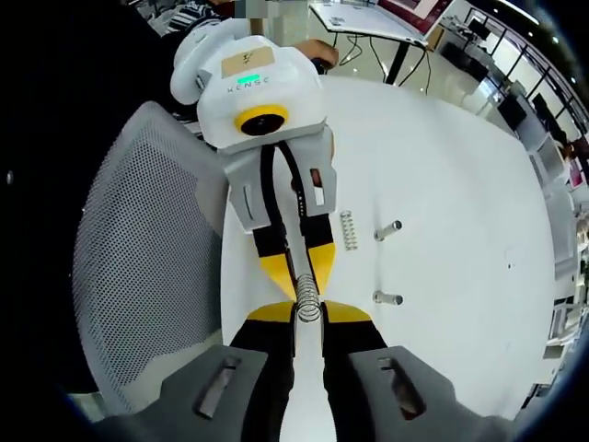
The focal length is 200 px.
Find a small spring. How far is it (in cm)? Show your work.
Position in the image: (351, 243)
Edge pixels: (345, 211), (352, 250)
Apparent size = √((352 - 345)² + (250 - 211)²) = 40 px
True size ≈ 5.5 cm
Depth = focal length × true size / apparent size = 200 × 5.5 / 40 = 27.5 cm
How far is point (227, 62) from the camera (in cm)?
6.4
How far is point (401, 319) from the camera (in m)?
0.22
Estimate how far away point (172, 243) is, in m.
0.19
